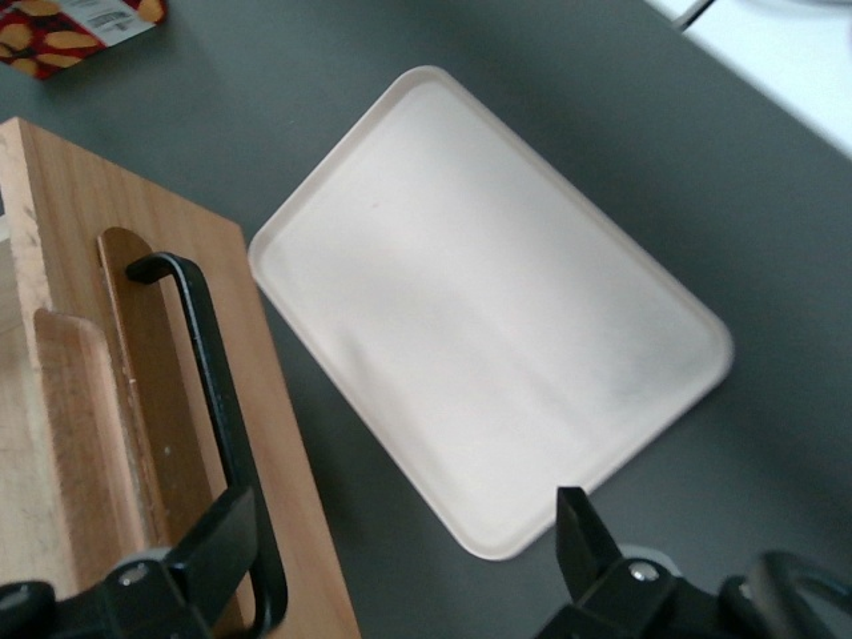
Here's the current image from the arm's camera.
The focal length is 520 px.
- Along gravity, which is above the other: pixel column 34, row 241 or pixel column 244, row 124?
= pixel column 34, row 241
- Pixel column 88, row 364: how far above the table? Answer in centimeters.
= 29.1
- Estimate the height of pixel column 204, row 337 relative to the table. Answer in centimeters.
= 26.1
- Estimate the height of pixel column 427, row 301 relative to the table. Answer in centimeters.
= 0.0
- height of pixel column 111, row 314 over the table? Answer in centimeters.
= 28.1
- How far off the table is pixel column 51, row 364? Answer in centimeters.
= 30.3
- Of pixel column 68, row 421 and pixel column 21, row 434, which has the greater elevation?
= pixel column 68, row 421
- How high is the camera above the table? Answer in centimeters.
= 44.5
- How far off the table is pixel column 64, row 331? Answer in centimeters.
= 29.7
